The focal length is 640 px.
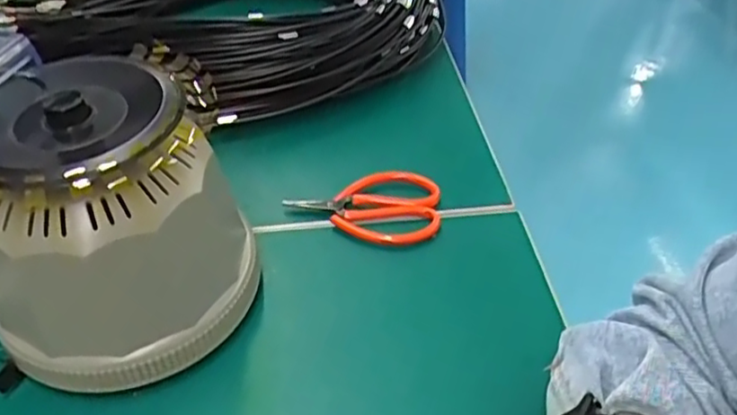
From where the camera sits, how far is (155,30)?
591 millimetres

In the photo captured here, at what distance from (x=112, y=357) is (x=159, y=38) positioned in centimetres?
33.5

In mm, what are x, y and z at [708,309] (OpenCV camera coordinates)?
(166, 50, 314)

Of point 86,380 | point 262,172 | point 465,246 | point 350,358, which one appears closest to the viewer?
point 86,380

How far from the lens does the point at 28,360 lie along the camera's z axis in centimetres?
36.4

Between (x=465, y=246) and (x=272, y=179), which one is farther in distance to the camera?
(x=272, y=179)

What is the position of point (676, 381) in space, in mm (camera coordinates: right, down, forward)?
(138, 78, 289)

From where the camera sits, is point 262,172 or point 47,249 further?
point 262,172

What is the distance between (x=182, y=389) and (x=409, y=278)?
165mm

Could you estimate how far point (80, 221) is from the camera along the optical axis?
318mm

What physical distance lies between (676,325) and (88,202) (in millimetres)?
298

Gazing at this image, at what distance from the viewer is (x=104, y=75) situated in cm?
36.6

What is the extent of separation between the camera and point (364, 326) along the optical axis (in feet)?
1.39

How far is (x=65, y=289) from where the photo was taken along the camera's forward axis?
327mm

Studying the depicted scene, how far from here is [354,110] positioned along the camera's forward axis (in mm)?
589

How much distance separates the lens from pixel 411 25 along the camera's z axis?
24.70 inches

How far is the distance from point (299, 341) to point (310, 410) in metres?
0.05

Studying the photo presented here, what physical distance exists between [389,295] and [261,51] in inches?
10.14

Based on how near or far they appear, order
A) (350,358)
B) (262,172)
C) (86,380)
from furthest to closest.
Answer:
1. (262,172)
2. (350,358)
3. (86,380)

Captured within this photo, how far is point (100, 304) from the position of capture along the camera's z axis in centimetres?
33.6

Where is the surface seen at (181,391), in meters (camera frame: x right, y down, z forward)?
(-0.108, 0.106, 0.371)

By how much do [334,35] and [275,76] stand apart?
66 mm
